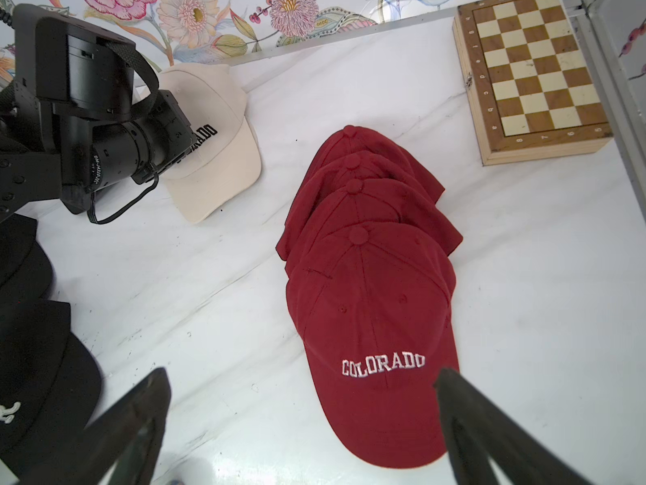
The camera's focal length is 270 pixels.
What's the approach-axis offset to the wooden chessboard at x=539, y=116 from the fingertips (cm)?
29.2
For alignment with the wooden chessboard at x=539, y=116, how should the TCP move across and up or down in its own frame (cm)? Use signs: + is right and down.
28.5, -5.6
